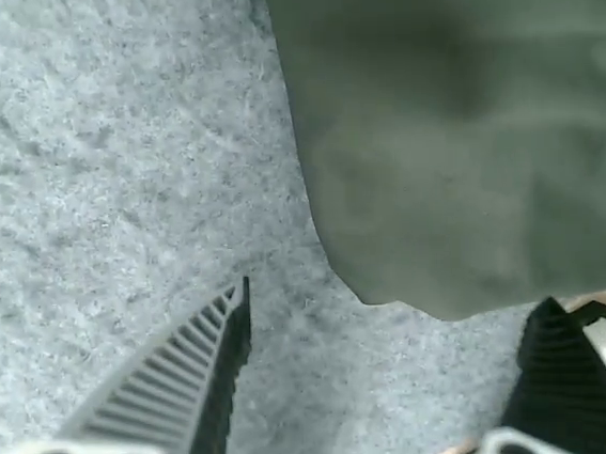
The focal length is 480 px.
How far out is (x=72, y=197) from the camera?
0.183 meters

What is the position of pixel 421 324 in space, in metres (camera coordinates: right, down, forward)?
(0.051, 0.042, 0.213)

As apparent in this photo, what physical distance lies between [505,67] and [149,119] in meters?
0.116

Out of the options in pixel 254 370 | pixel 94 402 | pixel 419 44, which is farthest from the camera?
pixel 254 370

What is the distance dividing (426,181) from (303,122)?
4.8cm

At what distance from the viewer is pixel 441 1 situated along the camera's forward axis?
141 millimetres

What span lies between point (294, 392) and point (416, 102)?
5.63 inches

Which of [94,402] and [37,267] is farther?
[37,267]

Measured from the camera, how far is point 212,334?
4.12 inches

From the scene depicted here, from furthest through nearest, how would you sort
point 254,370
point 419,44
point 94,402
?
point 254,370
point 419,44
point 94,402

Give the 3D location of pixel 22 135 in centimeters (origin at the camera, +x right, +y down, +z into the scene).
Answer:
(-9.9, -3.3, 16.9)

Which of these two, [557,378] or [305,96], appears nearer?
[557,378]

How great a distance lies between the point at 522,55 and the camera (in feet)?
0.489

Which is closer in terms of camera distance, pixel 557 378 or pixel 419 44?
pixel 557 378

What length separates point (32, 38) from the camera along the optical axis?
0.494 ft

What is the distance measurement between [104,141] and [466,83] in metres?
0.124

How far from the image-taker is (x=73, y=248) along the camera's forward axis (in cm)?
19.6

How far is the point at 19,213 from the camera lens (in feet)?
0.614

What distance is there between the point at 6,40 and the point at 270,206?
0.103m

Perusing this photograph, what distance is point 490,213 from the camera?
0.173 m

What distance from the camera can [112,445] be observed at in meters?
0.077

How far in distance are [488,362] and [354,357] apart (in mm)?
61

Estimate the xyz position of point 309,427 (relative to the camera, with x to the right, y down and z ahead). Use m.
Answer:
(0.003, 0.096, 0.237)
